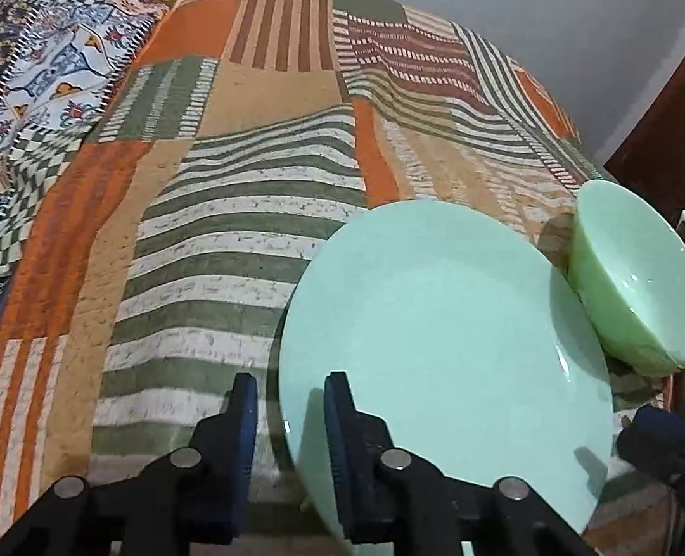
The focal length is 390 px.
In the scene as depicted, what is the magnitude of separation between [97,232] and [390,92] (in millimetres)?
276

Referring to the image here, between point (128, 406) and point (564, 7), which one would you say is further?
point (564, 7)

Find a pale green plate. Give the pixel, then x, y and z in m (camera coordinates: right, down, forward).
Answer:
(445, 345), at (0.047, 0.030, 0.168)

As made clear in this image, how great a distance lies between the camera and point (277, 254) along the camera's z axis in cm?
16.6

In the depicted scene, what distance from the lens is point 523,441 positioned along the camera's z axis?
158 millimetres

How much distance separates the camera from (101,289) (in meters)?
0.171

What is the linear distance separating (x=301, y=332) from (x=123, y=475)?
0.082 metres

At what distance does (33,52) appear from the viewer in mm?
341

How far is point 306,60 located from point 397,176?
0.247m

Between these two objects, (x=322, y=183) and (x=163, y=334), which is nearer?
(x=163, y=334)

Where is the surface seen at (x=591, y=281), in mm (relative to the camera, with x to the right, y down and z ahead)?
(136, 1, 180)

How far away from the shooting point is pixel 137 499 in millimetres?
58

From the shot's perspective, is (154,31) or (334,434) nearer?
(334,434)

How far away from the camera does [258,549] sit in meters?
0.105

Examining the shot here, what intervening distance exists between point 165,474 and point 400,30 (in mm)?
564

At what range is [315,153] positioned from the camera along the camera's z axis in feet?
0.694

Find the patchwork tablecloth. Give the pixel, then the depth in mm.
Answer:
(230, 231), 168 mm

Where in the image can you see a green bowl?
(642,294)

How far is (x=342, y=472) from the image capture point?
0.082 metres

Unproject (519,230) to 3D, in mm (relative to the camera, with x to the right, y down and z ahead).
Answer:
(113, -30, 228)
